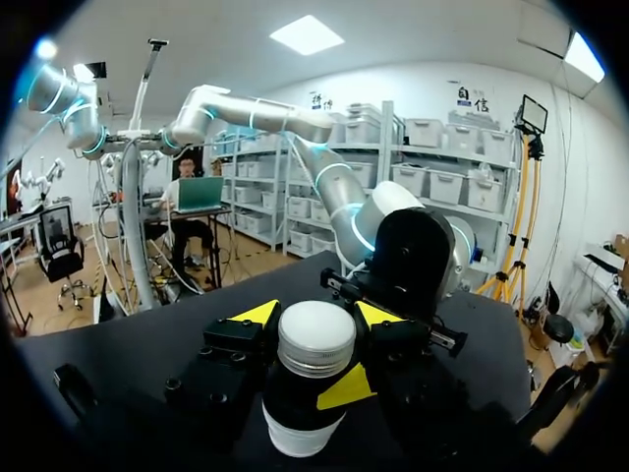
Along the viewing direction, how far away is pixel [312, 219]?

2.16 m

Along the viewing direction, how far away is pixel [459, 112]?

1.48 m

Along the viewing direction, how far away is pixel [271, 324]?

0.09 m

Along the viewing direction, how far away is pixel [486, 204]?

1.16 m

